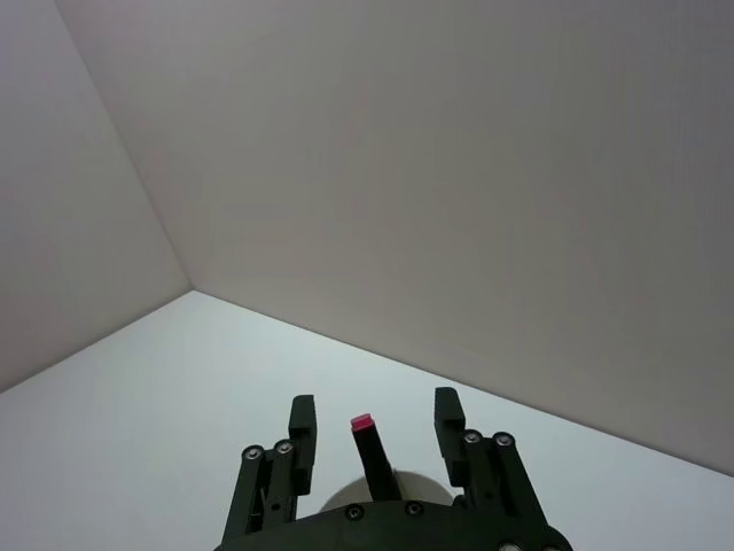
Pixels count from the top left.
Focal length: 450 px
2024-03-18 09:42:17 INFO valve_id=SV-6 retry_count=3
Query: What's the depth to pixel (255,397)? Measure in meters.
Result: Roughly 0.546 m
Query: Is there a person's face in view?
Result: No, there isn't.
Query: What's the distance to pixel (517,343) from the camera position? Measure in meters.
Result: Roughly 0.405 m
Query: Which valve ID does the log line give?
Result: SV-6
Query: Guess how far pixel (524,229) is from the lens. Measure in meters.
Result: Roughly 0.342 m
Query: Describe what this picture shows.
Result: A black two-fingered gripper is open over a white surface with plain pale walls behind it, and a dark stick with a pinkish-red tip and a pale rounded object are visible between its fingers.
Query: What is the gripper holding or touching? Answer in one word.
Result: Nothing
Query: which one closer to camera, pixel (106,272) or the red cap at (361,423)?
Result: The red cap at (361,423)
